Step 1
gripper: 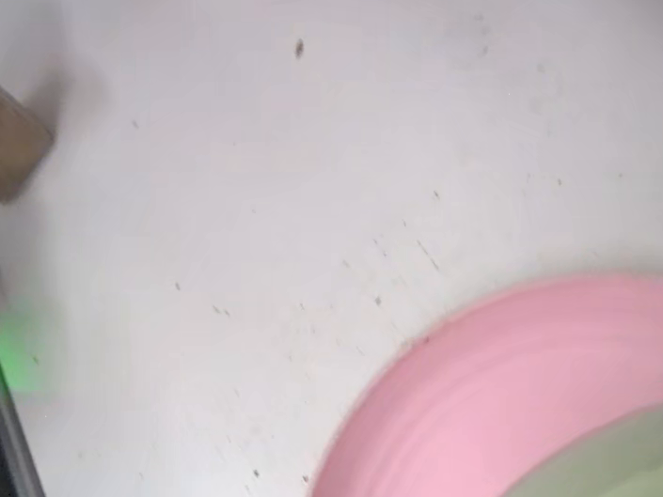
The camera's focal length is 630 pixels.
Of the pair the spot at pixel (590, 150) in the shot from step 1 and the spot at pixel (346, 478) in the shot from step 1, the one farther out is the spot at pixel (590, 150) in the shot from step 1.
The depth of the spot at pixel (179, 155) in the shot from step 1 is 36.5 cm.
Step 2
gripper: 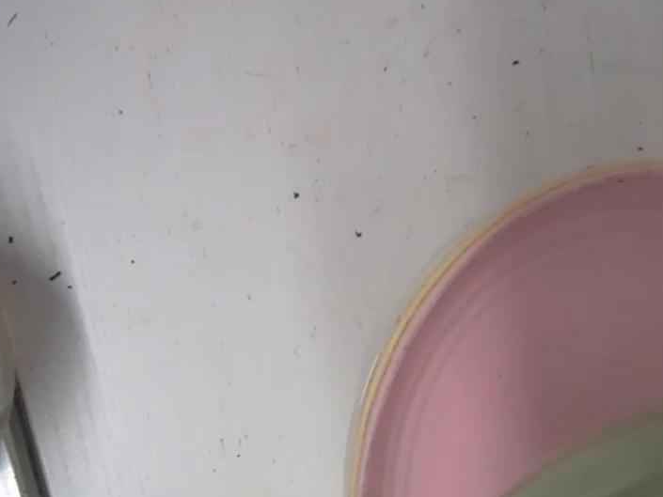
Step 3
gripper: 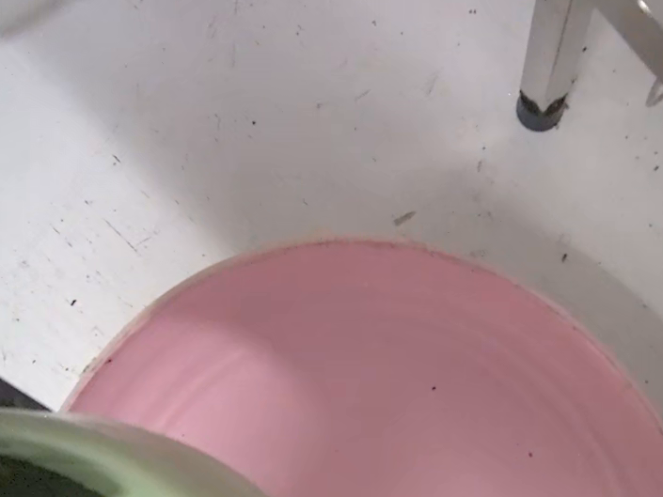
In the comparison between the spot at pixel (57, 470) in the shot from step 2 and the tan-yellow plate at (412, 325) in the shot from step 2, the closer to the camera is the tan-yellow plate at (412, 325) in the shot from step 2.
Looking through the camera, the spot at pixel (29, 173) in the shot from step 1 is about 39.7 cm away.
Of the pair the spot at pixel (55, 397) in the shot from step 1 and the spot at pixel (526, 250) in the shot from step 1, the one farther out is the spot at pixel (55, 397) in the shot from step 1.
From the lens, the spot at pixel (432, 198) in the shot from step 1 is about 29.5 cm away.
